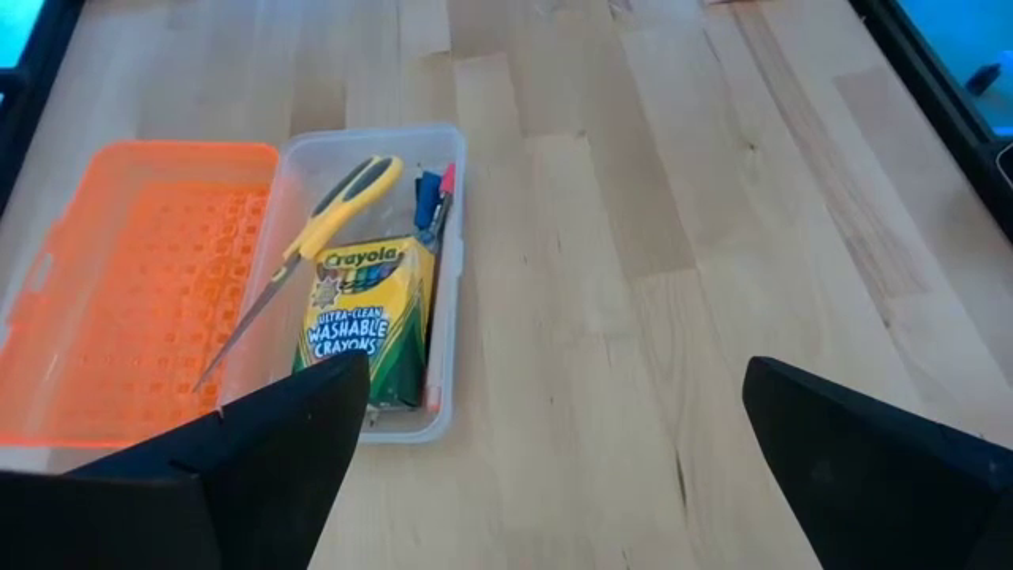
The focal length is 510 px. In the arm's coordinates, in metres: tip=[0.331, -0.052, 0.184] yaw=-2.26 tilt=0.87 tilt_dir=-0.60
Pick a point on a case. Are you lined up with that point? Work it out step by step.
Case: at (447, 323)
Spot straight below the gripper: (569, 499)
Gap right in the image ~ -0.067 m
Gap up in the image ~ 0.097 m
Image right, in the arm's axes = (cos(yaw), sin(yaw)) = (cos(-2.26), sin(-2.26)) = (-0.636, -0.772)
Image up, in the arm's axes = (-sin(yaw), cos(yaw)) = (0.772, -0.636)
Move = gap right * image right + gap up * image up = -0.067 * (-0.636, -0.772) + 0.097 * (0.772, -0.636) = (0.117, -0.010) m
Goal = tip + move = (0.331, -0.052) + (0.117, -0.010) = (0.448, -0.062) m
Length of the move = sqrt(0.117**2 + (-0.010)**2) = 0.117 m
Lined up (within 0.02 m)? 0.117 >= 0.02, so no
